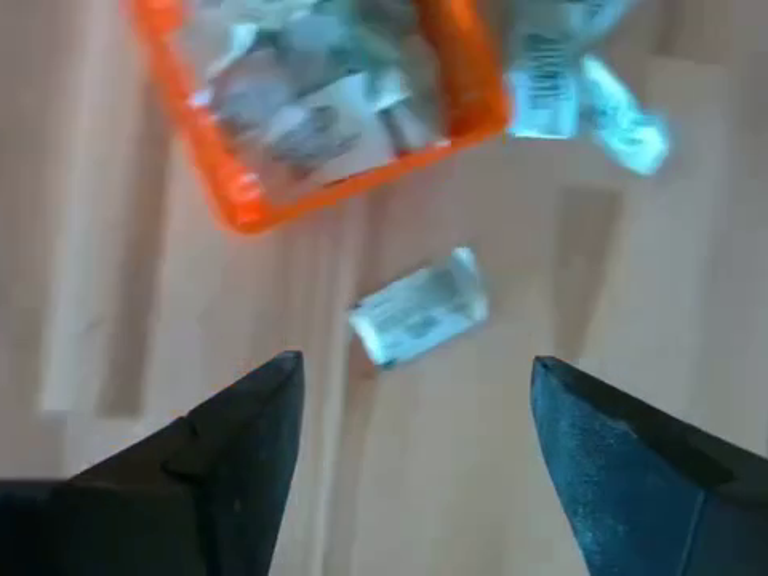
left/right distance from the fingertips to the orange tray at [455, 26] right 19 millimeters
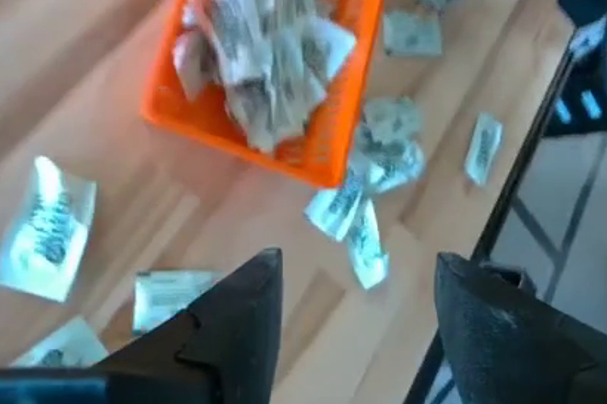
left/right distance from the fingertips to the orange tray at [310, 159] left 18 millimeters
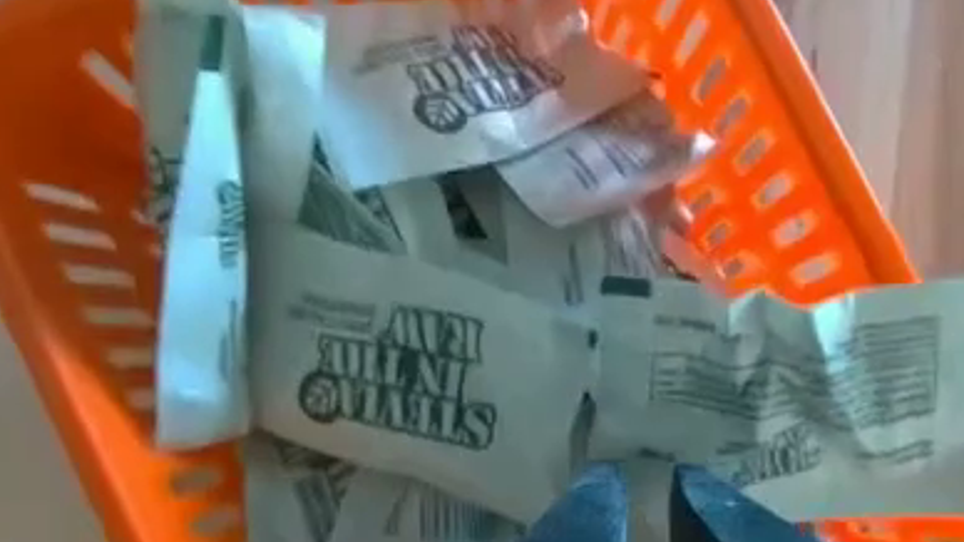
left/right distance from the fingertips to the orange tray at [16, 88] left 94 millimeters
